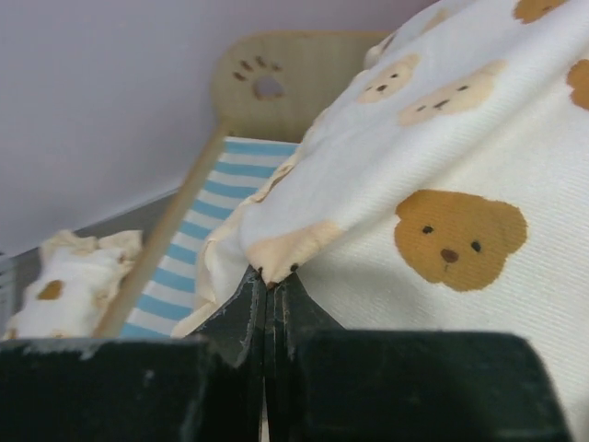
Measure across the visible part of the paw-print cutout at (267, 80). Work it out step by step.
Actual span ≈ 7.2 cm
Edges: (245, 60), (283, 96)
Span in pixels = √((283 - 245)² + (96 - 60)²) = 52 px
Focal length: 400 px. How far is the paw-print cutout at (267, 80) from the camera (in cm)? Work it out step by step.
Distance = focal length · actual span / span in pixels = 400 · 7.2 / 52 = 55.4 cm
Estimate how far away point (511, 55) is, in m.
0.157
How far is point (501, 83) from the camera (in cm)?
15.0
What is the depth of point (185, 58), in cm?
59.9
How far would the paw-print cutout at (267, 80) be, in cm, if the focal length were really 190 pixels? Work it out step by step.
Distance = focal length · actual span / span in pixels = 190 · 7.2 / 52 = 26.3 cm
